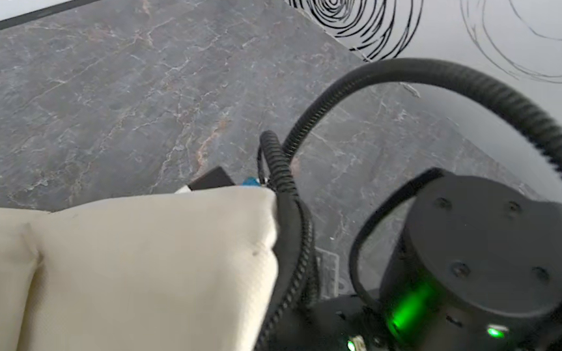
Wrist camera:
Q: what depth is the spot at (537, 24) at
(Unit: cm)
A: The camera is separated from the spot at (537, 24) by 58.8cm.
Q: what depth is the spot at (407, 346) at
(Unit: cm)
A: The camera is separated from the spot at (407, 346) by 20.3cm.
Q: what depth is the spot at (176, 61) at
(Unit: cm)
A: The camera is separated from the spot at (176, 61) by 56.5cm.
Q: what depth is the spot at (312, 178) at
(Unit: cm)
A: The camera is separated from the spot at (312, 178) by 52.2cm.
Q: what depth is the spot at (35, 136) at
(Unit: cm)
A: The camera is separated from the spot at (35, 136) by 43.6cm.
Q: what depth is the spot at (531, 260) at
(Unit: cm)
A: The camera is separated from the spot at (531, 260) by 17.3cm.
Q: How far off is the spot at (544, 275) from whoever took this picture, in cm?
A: From the lens, the spot at (544, 275) is about 17.1cm away.
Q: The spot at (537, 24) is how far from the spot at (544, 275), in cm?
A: The spot at (544, 275) and the spot at (537, 24) sit about 52.6cm from each other.
